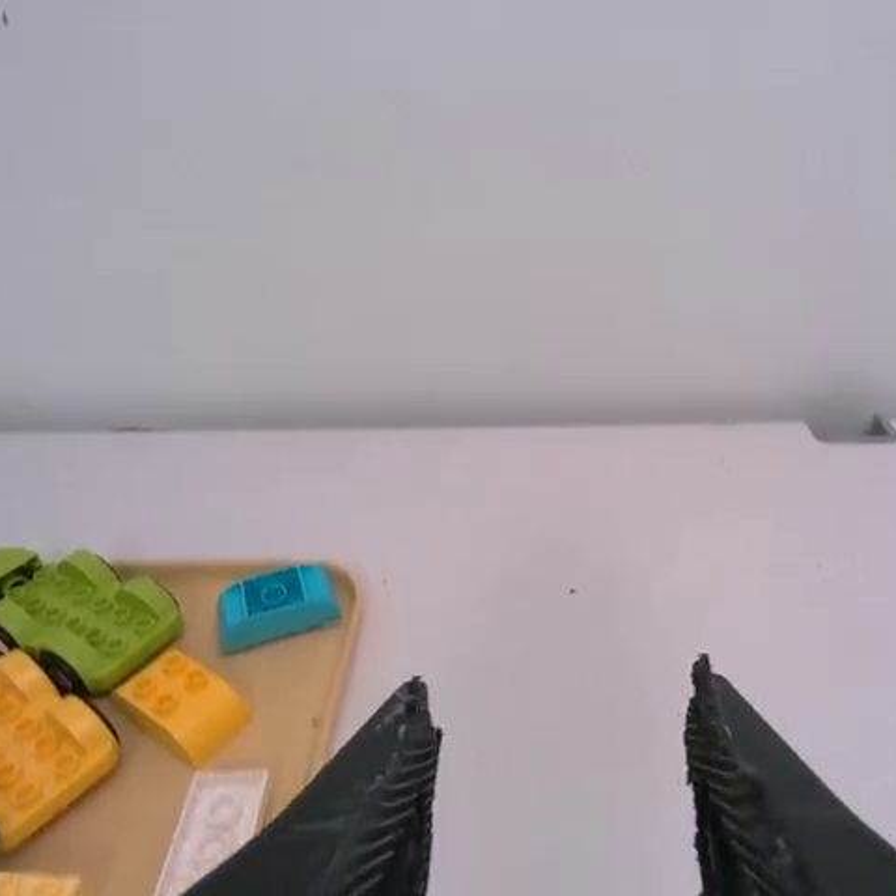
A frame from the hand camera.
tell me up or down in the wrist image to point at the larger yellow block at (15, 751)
It's down.
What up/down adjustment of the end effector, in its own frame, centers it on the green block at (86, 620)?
You'd move 17 cm down.
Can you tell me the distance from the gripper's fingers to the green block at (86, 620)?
Around 37 cm, I'd say.
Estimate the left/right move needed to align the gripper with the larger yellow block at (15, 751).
23 cm to the left, approximately.
